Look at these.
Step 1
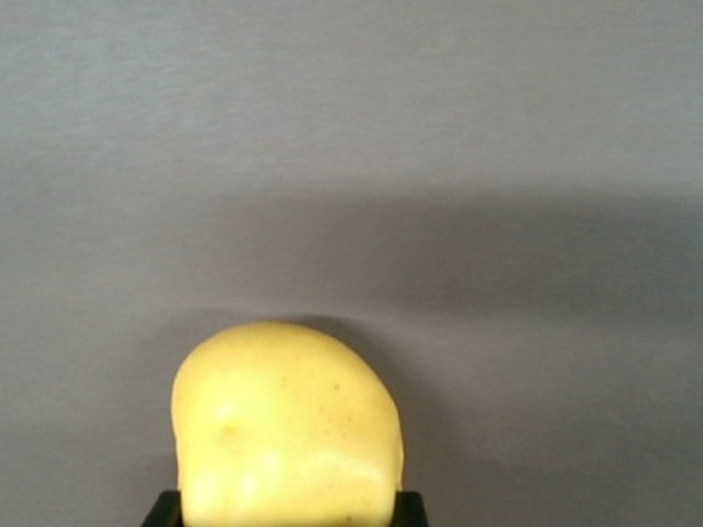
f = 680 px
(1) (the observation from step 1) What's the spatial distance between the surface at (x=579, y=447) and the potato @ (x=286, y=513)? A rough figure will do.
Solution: approximately 8cm
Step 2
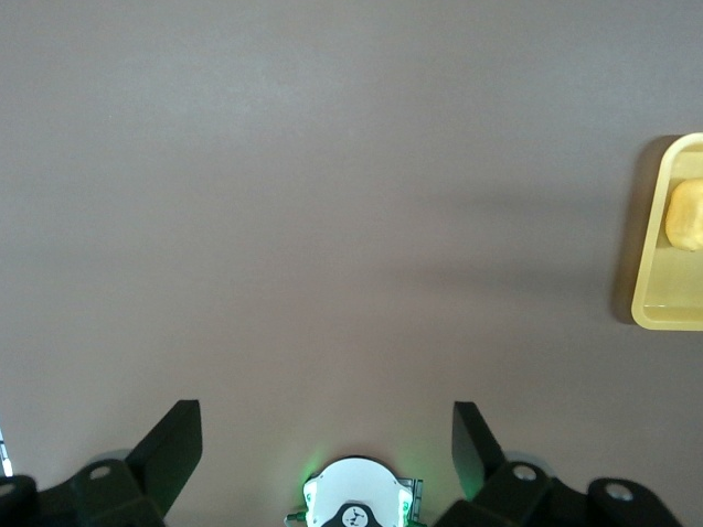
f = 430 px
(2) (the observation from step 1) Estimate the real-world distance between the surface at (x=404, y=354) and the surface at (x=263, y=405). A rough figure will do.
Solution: approximately 4cm
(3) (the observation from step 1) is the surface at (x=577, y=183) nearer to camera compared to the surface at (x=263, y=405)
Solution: no
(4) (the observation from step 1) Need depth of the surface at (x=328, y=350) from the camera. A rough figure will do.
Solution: approximately 15cm
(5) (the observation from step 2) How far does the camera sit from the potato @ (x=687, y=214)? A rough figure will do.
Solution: approximately 52cm
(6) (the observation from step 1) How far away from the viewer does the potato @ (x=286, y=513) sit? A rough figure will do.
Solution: approximately 13cm
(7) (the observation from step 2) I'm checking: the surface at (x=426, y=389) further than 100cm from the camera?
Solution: no
